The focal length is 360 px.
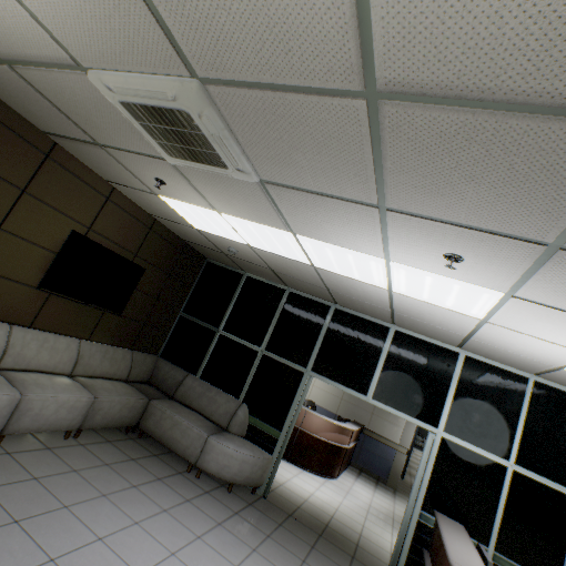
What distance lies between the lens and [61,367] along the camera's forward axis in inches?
196

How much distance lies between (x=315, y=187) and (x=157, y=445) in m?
5.25

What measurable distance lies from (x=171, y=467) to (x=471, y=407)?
14.7ft

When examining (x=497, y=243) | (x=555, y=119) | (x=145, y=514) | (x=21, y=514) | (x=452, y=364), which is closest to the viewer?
(x=555, y=119)

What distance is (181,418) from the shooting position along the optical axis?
18.8ft

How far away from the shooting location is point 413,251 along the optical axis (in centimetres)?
291

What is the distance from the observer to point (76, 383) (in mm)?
4963

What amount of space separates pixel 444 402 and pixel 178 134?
5.25 metres

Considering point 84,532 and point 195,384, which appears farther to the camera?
point 195,384

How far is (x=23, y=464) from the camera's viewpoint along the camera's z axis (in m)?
3.85

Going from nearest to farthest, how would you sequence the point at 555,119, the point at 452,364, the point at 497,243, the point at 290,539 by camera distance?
1. the point at 555,119
2. the point at 497,243
3. the point at 290,539
4. the point at 452,364

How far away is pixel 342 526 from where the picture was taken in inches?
244

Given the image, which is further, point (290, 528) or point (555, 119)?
point (290, 528)

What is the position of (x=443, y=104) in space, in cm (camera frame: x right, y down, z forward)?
(66, -74, 143)

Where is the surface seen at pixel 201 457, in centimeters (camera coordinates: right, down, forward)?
(-121, 256, 545)

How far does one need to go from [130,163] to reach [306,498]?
6270mm

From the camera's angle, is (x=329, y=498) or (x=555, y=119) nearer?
(x=555, y=119)

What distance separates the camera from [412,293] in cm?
399

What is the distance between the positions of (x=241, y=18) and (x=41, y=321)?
4850 mm

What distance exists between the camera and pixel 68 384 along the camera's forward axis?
187 inches

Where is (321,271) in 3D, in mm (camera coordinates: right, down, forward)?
(502, -171, 4699)

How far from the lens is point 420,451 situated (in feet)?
83.2

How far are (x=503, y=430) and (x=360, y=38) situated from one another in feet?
18.7
